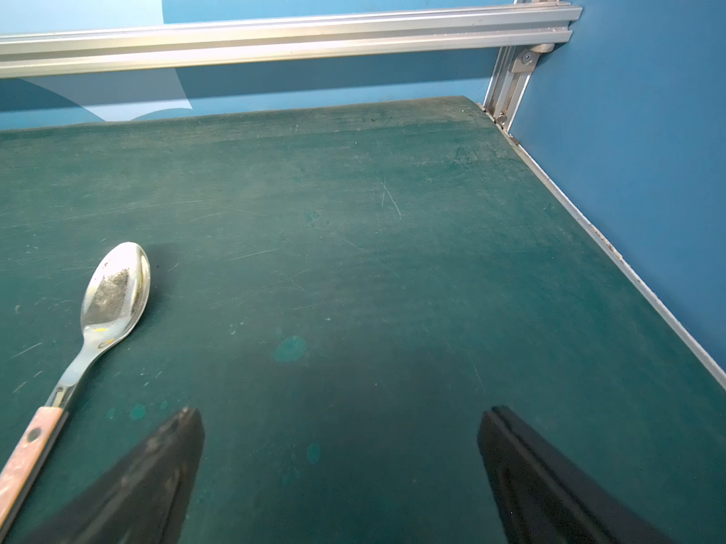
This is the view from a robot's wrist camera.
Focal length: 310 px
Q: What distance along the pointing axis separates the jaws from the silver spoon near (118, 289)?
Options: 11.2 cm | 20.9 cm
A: 11.2 cm
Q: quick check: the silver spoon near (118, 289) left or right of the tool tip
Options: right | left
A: left
